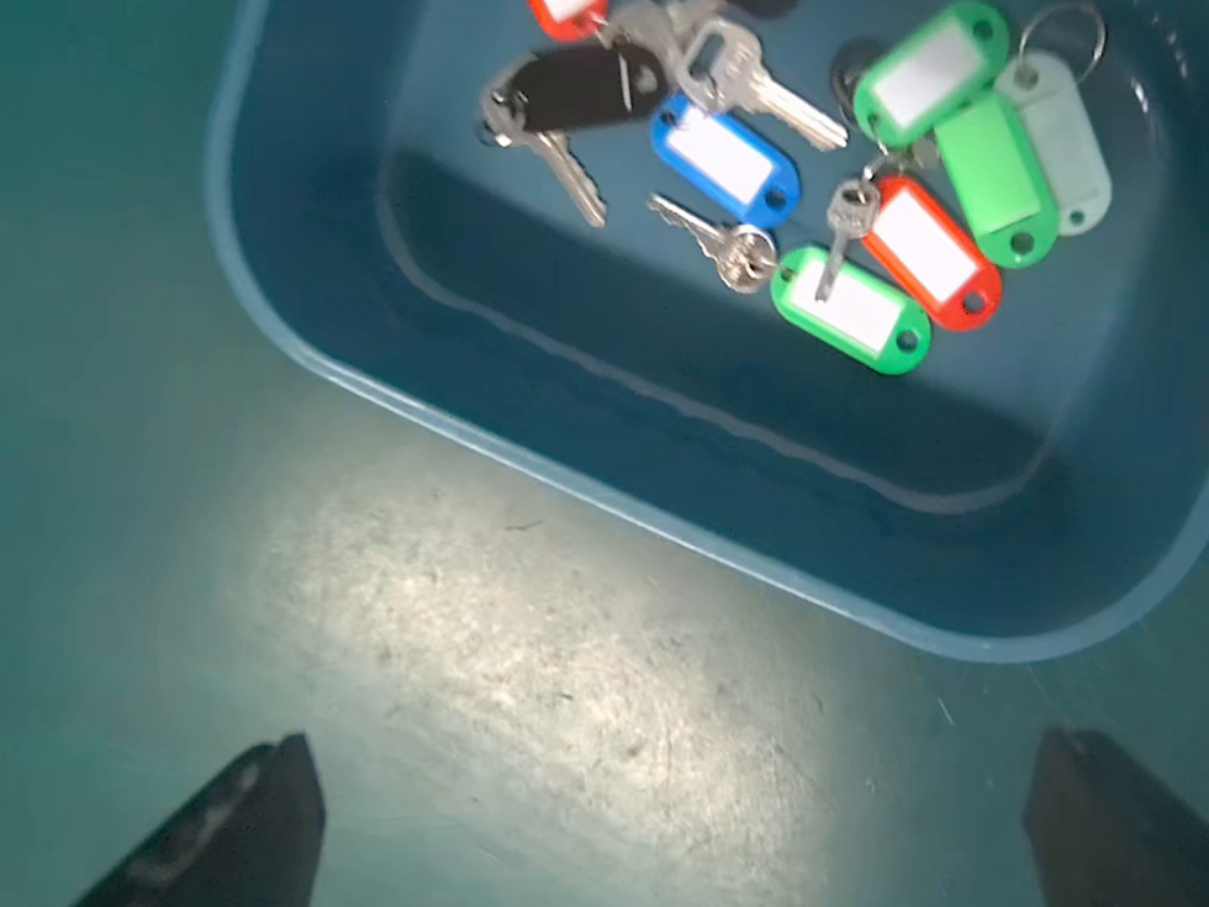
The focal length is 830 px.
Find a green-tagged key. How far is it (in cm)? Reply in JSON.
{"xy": [870, 320], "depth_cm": 24.3}
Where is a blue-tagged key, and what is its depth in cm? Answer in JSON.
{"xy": [713, 149], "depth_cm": 24.8}
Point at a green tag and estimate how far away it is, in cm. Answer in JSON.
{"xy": [985, 144], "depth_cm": 23.5}
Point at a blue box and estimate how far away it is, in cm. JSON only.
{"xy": [993, 500], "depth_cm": 24.1}
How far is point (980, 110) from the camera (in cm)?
23.4
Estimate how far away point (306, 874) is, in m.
0.095
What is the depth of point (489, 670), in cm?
26.9
